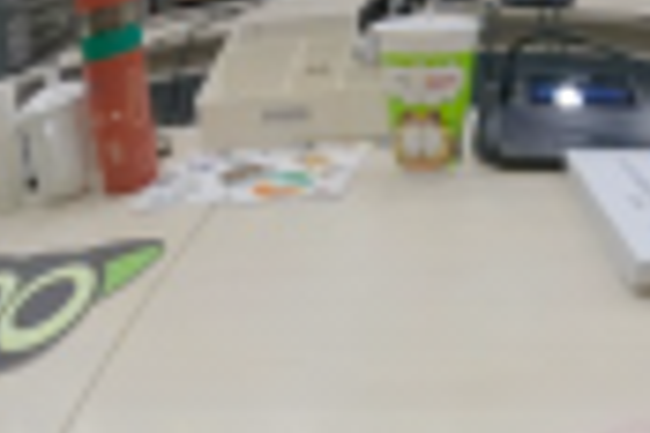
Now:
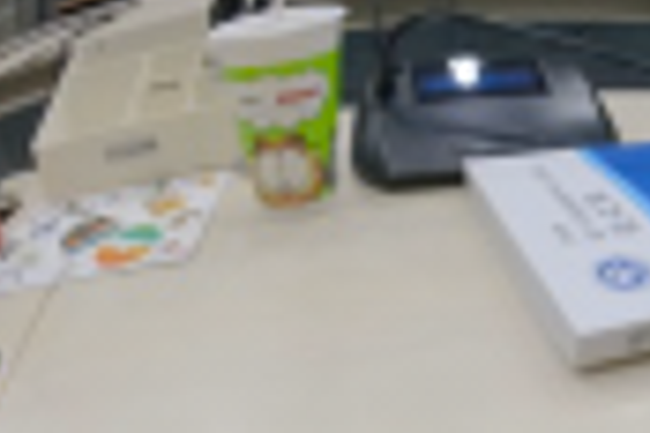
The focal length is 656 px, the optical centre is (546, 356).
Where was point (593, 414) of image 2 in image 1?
[645, 320]
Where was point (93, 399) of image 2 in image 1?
[255, 278]
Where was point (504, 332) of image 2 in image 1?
[584, 265]
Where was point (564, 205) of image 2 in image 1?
[639, 184]
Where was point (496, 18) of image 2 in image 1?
[601, 45]
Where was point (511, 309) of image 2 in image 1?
[592, 252]
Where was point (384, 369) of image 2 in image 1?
[492, 278]
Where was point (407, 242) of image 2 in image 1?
[515, 203]
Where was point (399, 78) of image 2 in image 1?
[516, 84]
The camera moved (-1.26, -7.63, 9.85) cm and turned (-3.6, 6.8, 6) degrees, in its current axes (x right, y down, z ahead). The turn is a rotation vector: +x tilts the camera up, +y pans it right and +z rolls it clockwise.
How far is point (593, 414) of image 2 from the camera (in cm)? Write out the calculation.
In image 1: (645, 320)
Lens distortion: small
Corrected for the turn = (645, 320) rotated by (3.6, -6.8, -6) degrees = (560, 273)
Parallax in y = 273 − 414 = -141 px
Pixels from centre = 273 − 356 = -83 px
Depth = (focal length × move down − pixels from centre × move ahead) ÷ parallax = (656 × (-7.63) − (-83) × 9.85) ÷ (-141) = (-5005.28 − (-817.55)) ÷ (-141) = -4187.73 ÷ (-141) = 29.7 cm
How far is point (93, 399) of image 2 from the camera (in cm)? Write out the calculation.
In image 1: (255, 278)
Lens distortion: too large to triangulate
Depth by eye ≈ 27.8 cm
